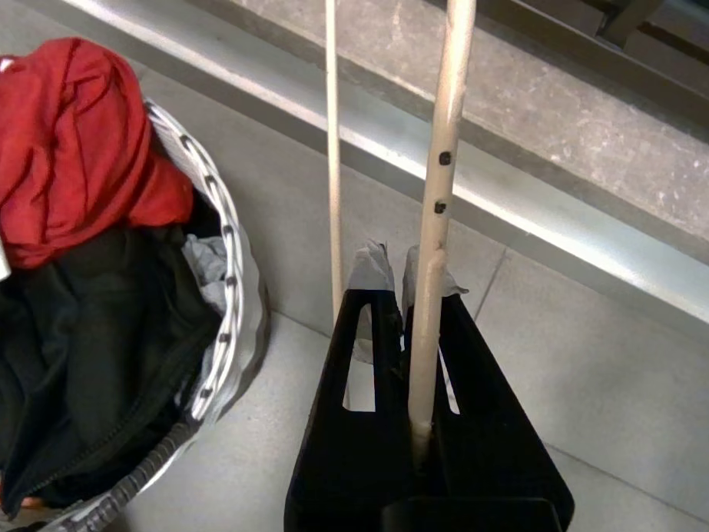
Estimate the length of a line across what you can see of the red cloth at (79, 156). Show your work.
Real size ≈ 13.1 cm
Opposite edges: (45, 43), (102, 231)
Size in the image = sqrt((102 - 45)^2 + (231 - 43)^2) = 196 px
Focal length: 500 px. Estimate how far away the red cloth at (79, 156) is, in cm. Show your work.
Distance = focal length * real size / size in the image = 500 * 13.1 / 196 = 33.4 cm
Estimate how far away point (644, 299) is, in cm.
68.5
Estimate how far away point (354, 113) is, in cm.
60.9
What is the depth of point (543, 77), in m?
0.474
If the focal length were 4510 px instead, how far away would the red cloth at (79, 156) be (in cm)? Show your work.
Distance = focal length * real size / size in the image = 4510 * 13.1 / 196 = 301.4 cm
